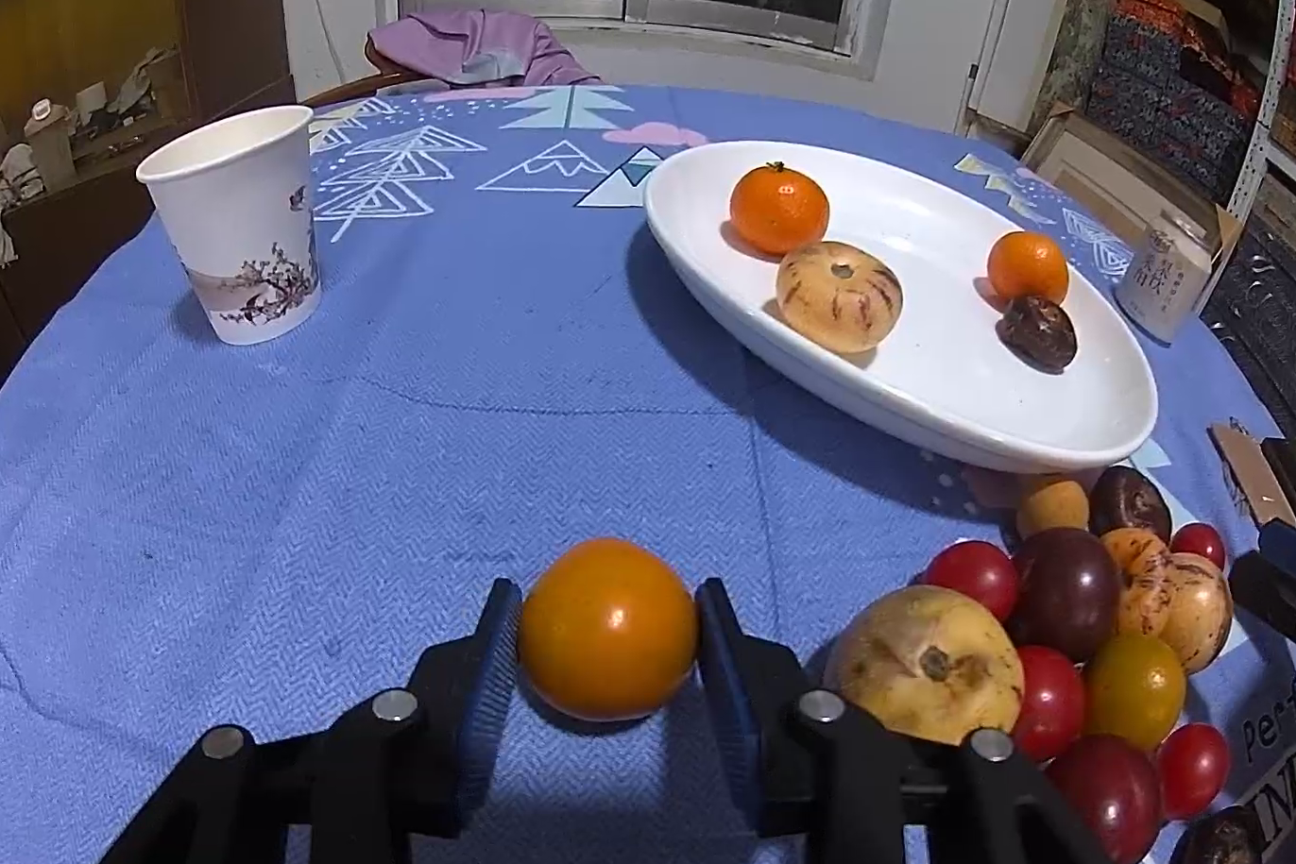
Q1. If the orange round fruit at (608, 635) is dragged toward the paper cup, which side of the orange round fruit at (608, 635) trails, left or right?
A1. right

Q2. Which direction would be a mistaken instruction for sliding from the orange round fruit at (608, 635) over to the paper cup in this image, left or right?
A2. right

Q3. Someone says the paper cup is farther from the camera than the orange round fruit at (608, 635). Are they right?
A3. yes

